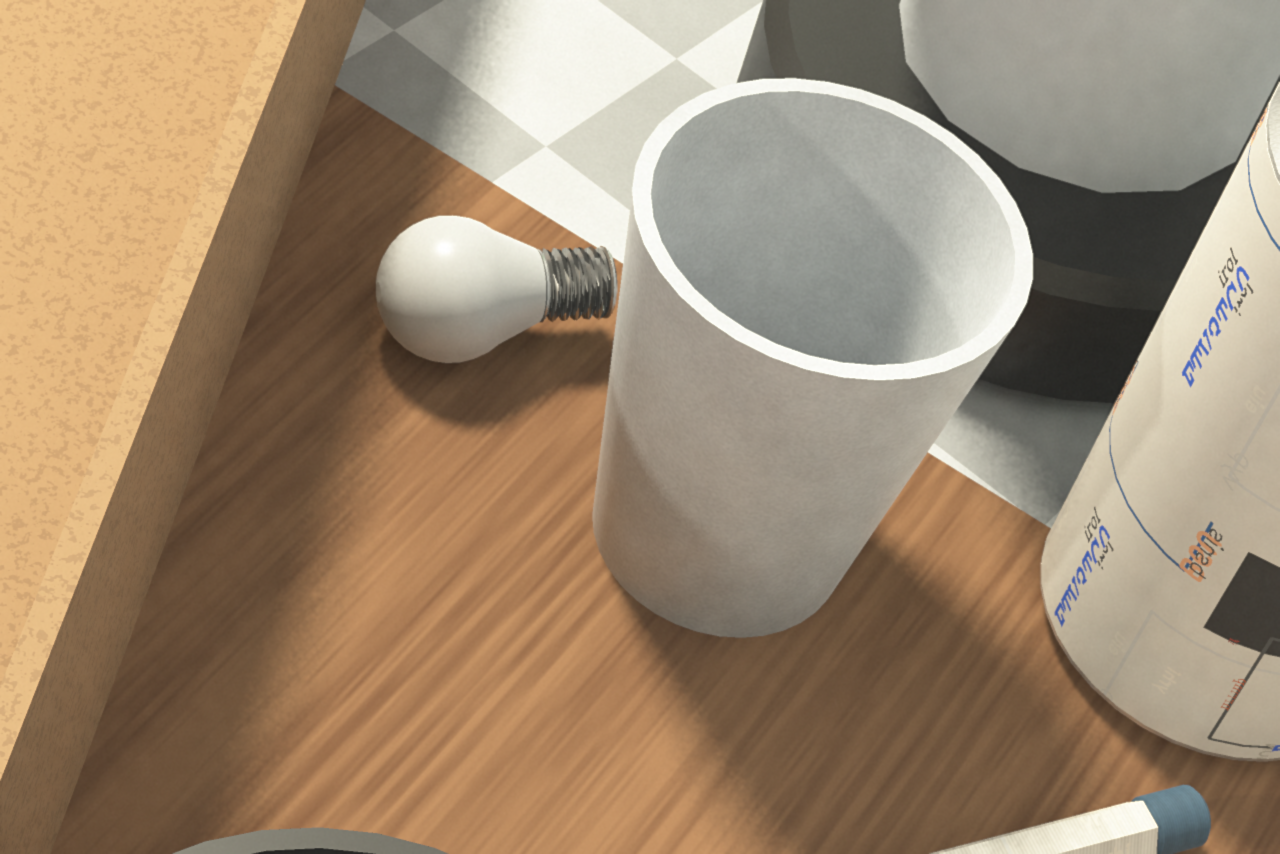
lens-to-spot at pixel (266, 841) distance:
365 mm
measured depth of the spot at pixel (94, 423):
517 mm
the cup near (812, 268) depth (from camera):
518 mm
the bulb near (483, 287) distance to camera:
530 mm
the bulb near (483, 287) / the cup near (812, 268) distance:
60 mm
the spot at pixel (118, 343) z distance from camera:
530 mm
